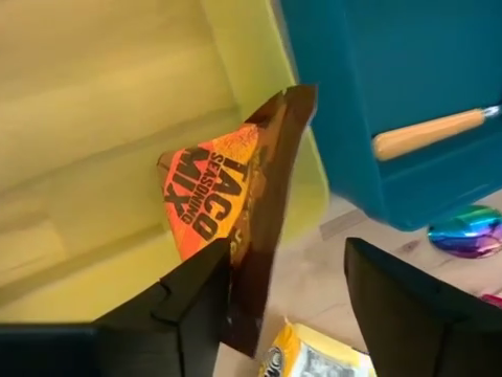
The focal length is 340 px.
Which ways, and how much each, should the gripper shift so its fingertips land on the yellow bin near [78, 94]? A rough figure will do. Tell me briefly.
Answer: 11 cm to the left, 4 cm up and 9 cm forward in the gripper frame.
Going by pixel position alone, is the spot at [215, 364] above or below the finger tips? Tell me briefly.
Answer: In the photo, the spot at [215, 364] is below the finger tips.
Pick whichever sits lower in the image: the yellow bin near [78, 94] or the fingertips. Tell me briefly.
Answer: In the image, the fingertips appear lower than the yellow bin near [78, 94].
